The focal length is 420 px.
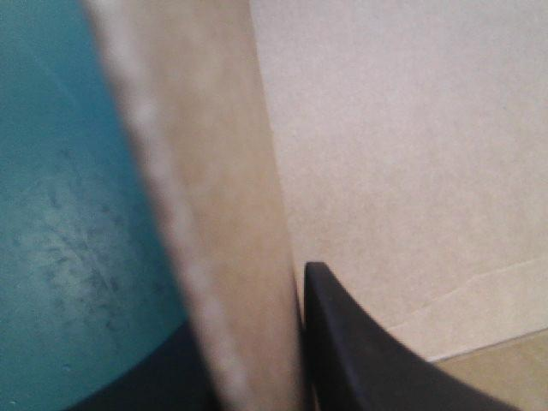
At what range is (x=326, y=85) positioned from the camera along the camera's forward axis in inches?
6.49

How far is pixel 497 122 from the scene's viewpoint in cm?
17.1

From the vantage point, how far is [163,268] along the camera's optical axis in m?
0.173

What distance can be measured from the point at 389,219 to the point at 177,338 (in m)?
0.118

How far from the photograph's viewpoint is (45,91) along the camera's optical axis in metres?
0.156

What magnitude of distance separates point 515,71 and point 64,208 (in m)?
0.183

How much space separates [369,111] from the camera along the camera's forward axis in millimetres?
168

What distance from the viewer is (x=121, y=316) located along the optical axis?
17.6 centimetres

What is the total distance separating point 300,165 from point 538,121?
97 mm

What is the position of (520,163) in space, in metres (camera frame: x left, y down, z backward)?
(-0.102, -0.008, -0.176)

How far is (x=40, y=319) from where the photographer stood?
17.5 cm

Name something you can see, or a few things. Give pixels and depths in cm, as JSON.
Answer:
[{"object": "box", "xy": [402, 128], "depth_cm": 17.0}]

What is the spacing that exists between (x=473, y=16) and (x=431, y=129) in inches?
1.71

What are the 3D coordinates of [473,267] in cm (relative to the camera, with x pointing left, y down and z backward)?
(-8.8, 3.6, -18.5)

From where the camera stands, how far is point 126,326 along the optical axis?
177 millimetres
